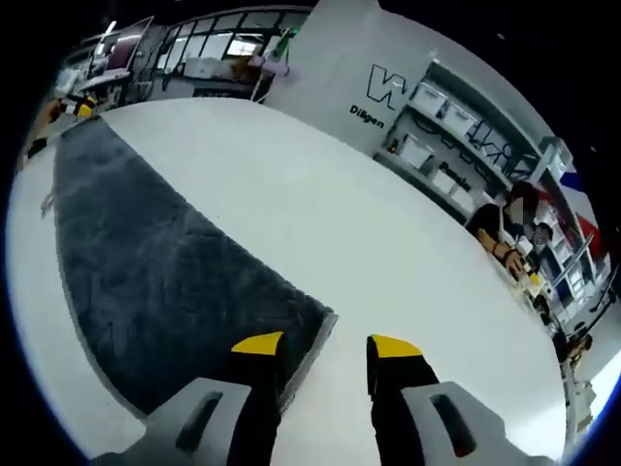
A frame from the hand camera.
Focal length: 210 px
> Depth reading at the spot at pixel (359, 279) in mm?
roughly 237 mm
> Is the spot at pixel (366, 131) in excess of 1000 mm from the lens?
yep
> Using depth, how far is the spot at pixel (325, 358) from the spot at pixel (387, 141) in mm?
roughly 2517 mm
